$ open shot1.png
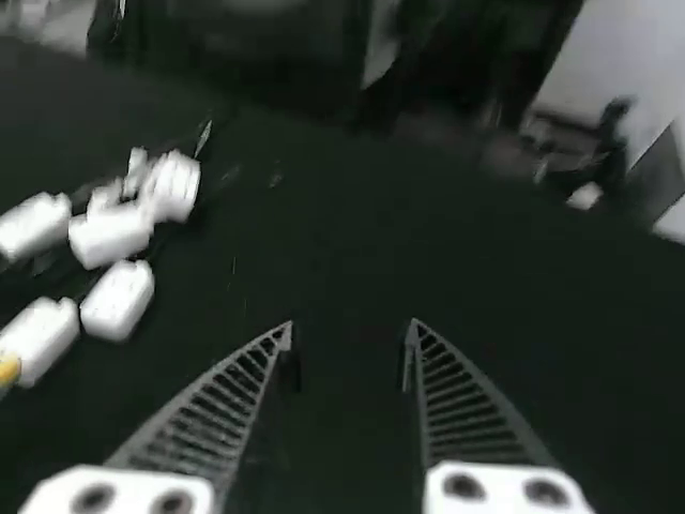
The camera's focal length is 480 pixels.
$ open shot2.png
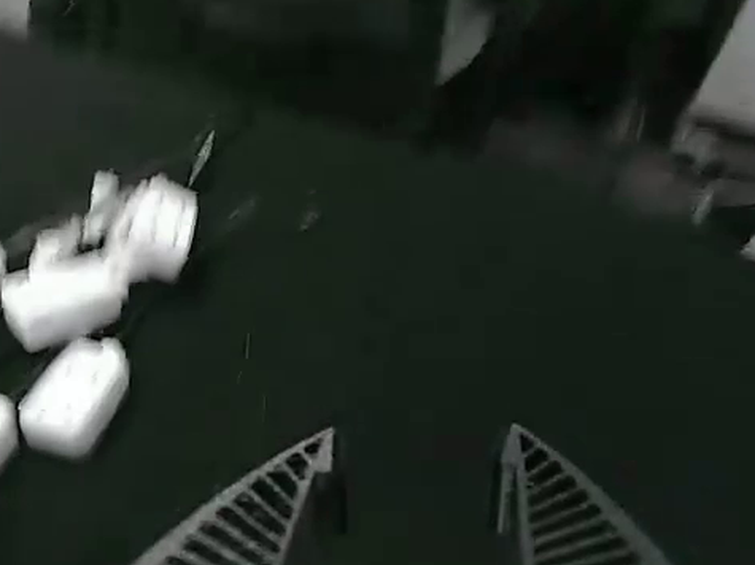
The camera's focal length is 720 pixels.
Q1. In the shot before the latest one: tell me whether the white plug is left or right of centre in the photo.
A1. Left

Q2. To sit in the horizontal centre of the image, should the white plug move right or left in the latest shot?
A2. Right

